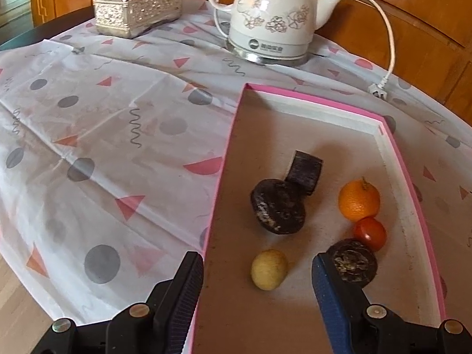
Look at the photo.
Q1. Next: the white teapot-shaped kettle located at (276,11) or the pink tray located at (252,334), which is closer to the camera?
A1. the pink tray

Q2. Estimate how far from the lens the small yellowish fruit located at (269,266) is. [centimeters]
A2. 17.2 cm

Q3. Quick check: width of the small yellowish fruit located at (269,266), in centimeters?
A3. 2.8 cm

